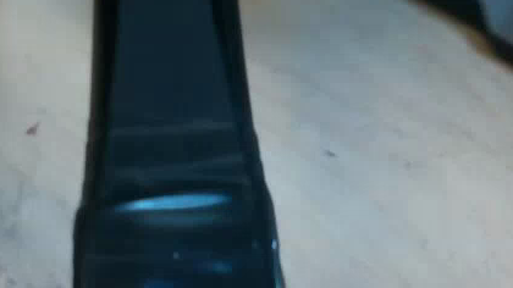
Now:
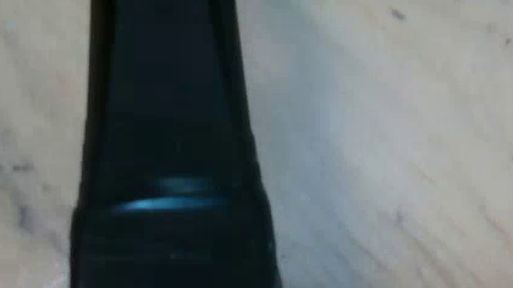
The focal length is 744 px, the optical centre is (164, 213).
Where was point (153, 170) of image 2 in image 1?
moved
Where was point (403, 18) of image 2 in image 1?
[334, 156]
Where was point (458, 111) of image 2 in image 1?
[381, 218]
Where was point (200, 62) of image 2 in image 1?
moved
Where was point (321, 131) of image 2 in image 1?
[291, 242]
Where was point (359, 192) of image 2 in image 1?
[324, 283]
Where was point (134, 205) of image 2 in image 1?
moved
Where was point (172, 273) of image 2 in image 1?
moved
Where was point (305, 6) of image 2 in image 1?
[267, 154]
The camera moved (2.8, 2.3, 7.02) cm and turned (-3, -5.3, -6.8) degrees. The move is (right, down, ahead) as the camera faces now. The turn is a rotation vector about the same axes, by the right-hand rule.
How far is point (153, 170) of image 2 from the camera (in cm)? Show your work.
Same point in image 1: it moved, so can't triangulate
Estimated depth ≈ 9.3 cm
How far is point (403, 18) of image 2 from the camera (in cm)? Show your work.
Same point in image 1: (334, 156)
Lens distortion: small
Without the rotation = (334, 156) rotated by (3, 5.3, 6.8) degrees = (417, 140)
Shift in y = 140 - 18 = 122 px
Pixels from centre = 140 - 213 = -73 px
Depth = (focal length × move down - pixels from centre × move ahead) / shift = (744 × 2.3 - (-73) × 7.02) / 122 = (1711.2 - (-512.46)) / 122 = 2223.66 / 122 = 18.2 cm
